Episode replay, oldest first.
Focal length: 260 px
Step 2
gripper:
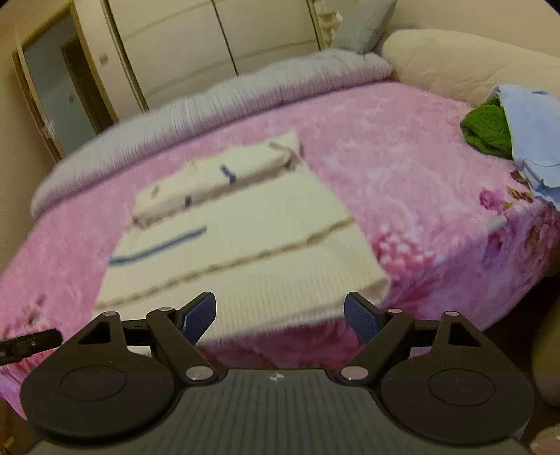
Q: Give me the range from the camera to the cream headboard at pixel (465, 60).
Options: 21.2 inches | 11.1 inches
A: 21.2 inches
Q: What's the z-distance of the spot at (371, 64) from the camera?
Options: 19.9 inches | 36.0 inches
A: 36.0 inches
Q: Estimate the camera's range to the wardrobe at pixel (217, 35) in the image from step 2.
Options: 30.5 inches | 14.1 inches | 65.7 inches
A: 65.7 inches
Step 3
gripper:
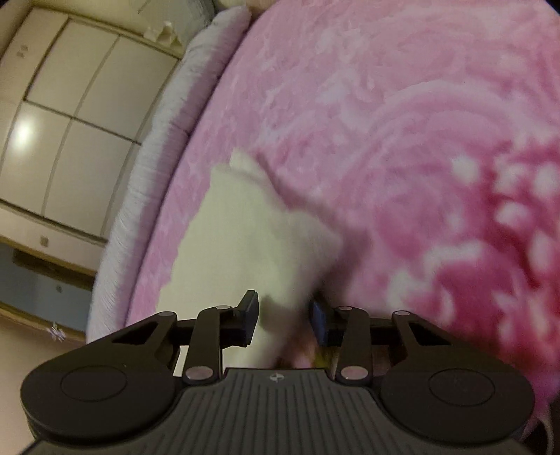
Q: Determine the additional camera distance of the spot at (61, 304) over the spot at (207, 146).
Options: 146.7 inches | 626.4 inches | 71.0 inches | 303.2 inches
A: 71.0 inches
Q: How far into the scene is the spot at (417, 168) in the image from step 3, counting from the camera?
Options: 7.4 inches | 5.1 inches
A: 5.1 inches
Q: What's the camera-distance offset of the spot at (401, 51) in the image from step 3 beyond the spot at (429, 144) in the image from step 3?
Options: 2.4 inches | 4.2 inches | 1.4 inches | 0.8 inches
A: 1.4 inches
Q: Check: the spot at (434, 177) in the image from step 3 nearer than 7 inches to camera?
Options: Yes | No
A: Yes
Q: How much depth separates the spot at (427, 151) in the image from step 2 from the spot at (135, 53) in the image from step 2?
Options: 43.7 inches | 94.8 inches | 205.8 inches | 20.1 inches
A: 43.7 inches
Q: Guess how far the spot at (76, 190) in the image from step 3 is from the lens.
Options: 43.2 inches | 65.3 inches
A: 65.3 inches
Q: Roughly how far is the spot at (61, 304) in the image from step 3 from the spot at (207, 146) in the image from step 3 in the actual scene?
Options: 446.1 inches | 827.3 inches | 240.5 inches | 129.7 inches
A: 129.7 inches
